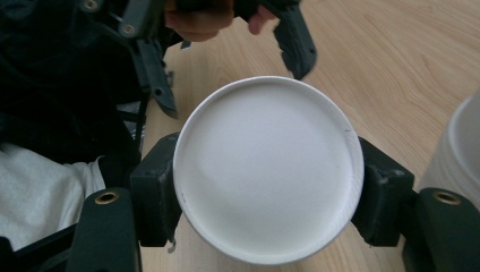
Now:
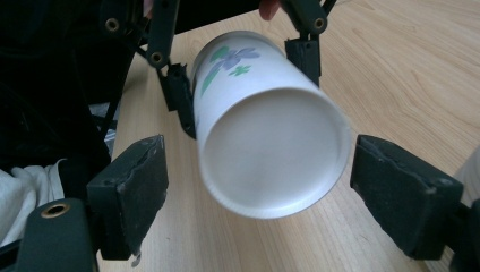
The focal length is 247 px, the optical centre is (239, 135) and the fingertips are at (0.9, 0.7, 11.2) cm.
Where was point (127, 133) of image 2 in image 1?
[153, 133]
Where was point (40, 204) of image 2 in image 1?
[88, 193]
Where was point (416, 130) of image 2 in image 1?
[418, 118]
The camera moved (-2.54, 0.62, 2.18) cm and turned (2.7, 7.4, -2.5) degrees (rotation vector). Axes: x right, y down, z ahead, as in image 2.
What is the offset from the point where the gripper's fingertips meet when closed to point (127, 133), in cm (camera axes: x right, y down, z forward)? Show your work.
Same point in image 1: (153, 133)
Lens distortion: small, but the shift is too small to rely on once the turn is undone
Depth by eye ~ 30.2 cm
Right of the camera = (x - centre x) * depth / focal length = (127 - 239) * 30.2 / 247 = -13.7 cm
Down from the camera = (y - centre y) * depth / focal length = (133 - 135) * 30.2 / 247 = -0.2 cm
From the fingertips = (right, down, depth) - fingertips = (-13.7, -0.2, 30.2) - (0.9, 0.7, 11.2) = (-14.6, -0.9, 19.0) cm
Between the fingers? no
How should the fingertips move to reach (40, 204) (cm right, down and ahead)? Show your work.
Same point in image 1: (88, 193)
Lens distortion: small
Without the rotation = (88, 193) rotated by (-2.7, -7.4, 2.5) degrees = (35, 204)
Disparity in x = 35 - 40 = -5 px, too small to triangulate
Depth by eye ~ 24.5 cm
Right of the camera ~ -20.0 cm
Down from the camera ~ 6.9 cm
From the fingertips = (right, down, depth) - fingertips = (-20.0, 6.9, 24.5) - (0.9, 0.7, 11.2) = (-20.9, 6.2, 13.3) cm
Between the fingers? no
